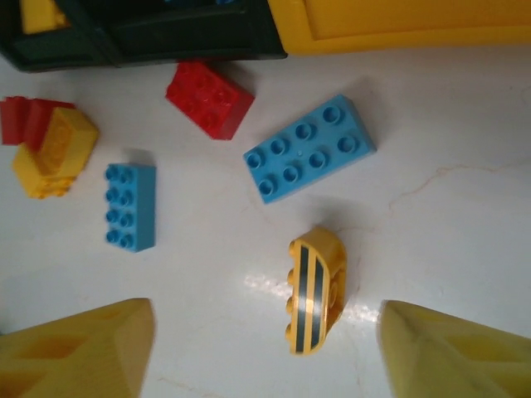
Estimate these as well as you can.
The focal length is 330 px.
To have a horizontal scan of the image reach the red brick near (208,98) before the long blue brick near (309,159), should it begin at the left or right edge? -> left
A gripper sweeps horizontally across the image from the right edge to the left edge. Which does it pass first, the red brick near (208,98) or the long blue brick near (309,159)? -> the long blue brick
